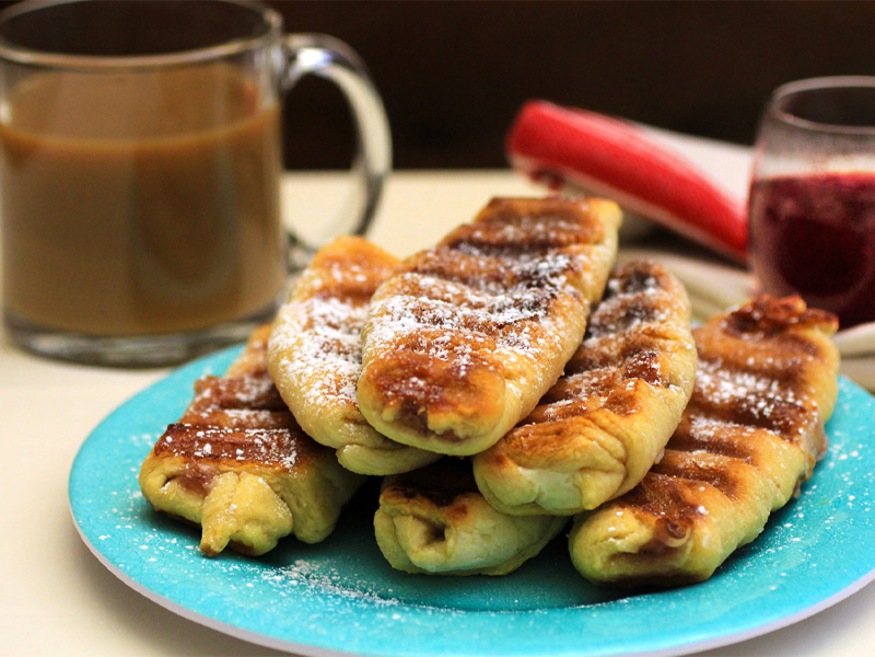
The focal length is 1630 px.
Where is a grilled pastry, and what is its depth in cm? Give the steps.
Pixel: (723, 450)
Edges: (625, 584), (824, 312)
Span in the image = √((824 - 625)² + (584 - 312)²) = 337 px
Physical span ≈ 8.0 cm
Distance from the camera = focal length × physical span / span in the image = 1630 × 8.0 / 337 = 38.7 cm
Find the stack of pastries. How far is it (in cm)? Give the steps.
Pixel: (506, 410)
Edges: (162, 437), (835, 393)
Span in the image = √((835 - 162)² + (437 - 393)²) = 674 px
Physical span ≈ 15.8 cm
Distance from the camera = focal length × physical span / span in the image = 1630 × 15.8 / 674 = 38.2 cm
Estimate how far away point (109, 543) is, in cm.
36.8
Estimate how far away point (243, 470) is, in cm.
38.1
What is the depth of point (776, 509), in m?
0.386
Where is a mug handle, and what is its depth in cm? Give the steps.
Pixel: (365, 124)
Edges: (330, 36), (357, 233)
Span in the image = √((357 - 330)² + (233 - 36)²) = 199 px
Physical span ≈ 7.1 cm
Distance from the camera = focal length × physical span / span in the image = 1630 × 7.1 / 199 = 58.2 cm
